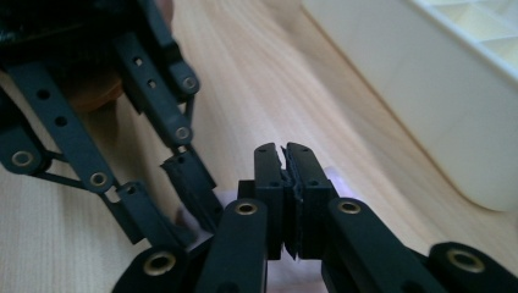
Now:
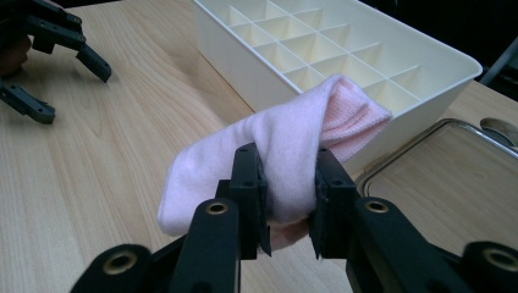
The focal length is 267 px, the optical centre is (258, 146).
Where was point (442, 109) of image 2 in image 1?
out of view
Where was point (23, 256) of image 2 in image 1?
[92, 231]
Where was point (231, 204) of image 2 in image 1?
on the gripper
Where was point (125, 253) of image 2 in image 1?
on the gripper
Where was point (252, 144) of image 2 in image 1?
moved
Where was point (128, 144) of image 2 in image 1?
[220, 106]
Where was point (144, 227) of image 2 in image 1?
hidden
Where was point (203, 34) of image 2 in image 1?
out of view
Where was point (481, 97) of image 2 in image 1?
out of view
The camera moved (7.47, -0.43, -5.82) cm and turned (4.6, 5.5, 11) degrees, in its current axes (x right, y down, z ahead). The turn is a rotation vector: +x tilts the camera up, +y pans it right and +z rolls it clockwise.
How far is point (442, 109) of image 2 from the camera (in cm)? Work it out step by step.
In image 1: out of view, so can't triangulate
Depth ≈ 26.5 cm
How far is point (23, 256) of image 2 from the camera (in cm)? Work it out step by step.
In image 1: (92, 231)
Lens distortion: small
Without the rotation = (92, 231) rotated by (-4.6, -5.5, -11) degrees = (71, 298)
Shift in x = 71 - 23 = 48 px
Pixels from centre = 71 - 258 = -187 px
Depth = (focal length × move right - pixels from centre × move ahead) / shift = (267 × 7.47 - (-187) × (-5.82)) / 48 = (1994.49 - 1088.34) / 48 = 906.15 / 48 = 18.9 cm
